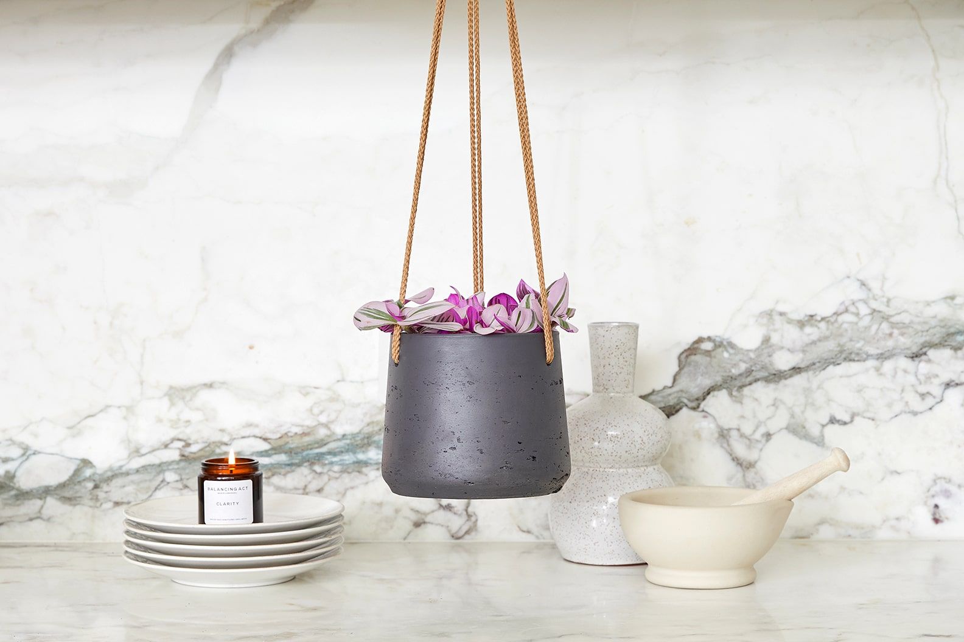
<question>Depth of the stack of white plates from the viewer? Tell me briefly.</question>
<answer>The camera is 4.4 feet from the stack of white plates.</answer>
<question>Depth of the speckled ceramic vase near (x=607, y=453) from the viewer? Tell me briefly.</question>
<answer>The camera is 4.6 feet from the speckled ceramic vase near (x=607, y=453).</answer>
<question>Depth of the white ceramic plate near (x=274, y=514) from the viewer? Tell me briefly.</question>
<answer>The camera is 4.7 feet from the white ceramic plate near (x=274, y=514).</answer>
<question>Depth of the lit candle from the viewer? Tell me briefly.</question>
<answer>The camera is 4.4 feet from the lit candle.</answer>
<question>Depth of the black clay hanging pot near (x=475, y=417) from the viewer? Tell me briefly.</question>
<answer>The camera is 3.8 feet from the black clay hanging pot near (x=475, y=417).</answer>
